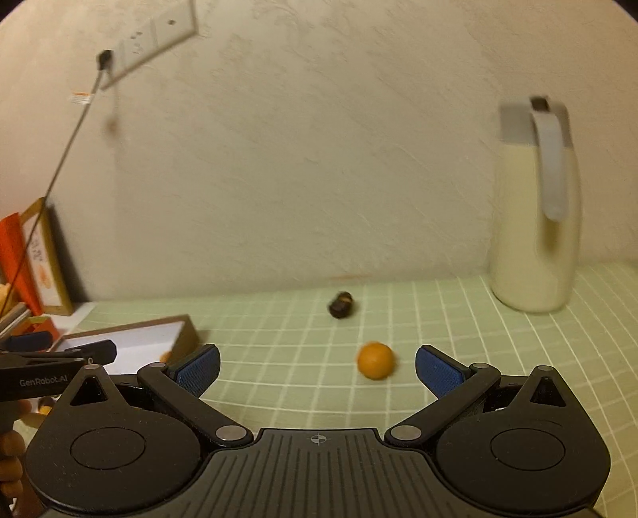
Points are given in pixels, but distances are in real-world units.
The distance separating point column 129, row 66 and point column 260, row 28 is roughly 27.9 cm.
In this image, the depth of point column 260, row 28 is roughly 33.8 cm.
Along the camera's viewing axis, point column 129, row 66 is 38.0 cm out.
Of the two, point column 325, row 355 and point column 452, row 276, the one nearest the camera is point column 325, row 355.
